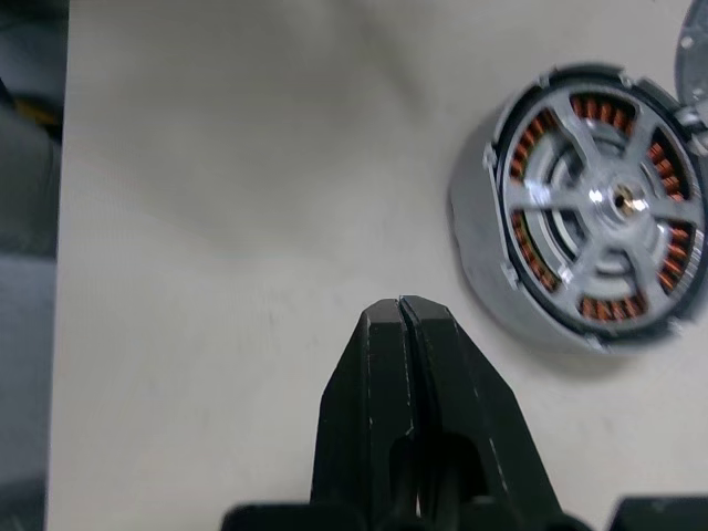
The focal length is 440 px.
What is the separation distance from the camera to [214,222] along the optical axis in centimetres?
14.2

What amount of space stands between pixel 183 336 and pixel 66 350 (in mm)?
33

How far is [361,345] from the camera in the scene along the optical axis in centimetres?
7.7

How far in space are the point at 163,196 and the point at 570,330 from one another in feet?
0.47

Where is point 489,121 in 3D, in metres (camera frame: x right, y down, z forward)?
(0.054, -0.055, 0.166)

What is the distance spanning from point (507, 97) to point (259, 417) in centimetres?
15.6

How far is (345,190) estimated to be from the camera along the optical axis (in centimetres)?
15.6

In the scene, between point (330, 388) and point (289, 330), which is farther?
point (289, 330)

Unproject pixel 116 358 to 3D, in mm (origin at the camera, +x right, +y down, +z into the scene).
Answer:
(-70, 28, 130)

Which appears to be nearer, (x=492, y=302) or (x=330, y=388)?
(x=330, y=388)

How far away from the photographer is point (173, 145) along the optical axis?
0.464 ft

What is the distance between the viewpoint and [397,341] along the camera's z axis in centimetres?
7.5

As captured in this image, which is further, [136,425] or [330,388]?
[136,425]

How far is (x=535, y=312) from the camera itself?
14.8cm

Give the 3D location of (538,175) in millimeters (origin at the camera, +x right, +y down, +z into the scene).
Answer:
(67, -32, 155)

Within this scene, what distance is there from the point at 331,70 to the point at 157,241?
0.09 metres

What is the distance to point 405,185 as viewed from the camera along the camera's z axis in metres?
0.16

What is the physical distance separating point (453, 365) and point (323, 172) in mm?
102

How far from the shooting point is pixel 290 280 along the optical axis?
147 millimetres

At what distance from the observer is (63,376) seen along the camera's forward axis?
0.13 meters

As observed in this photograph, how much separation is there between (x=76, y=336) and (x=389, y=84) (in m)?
0.14
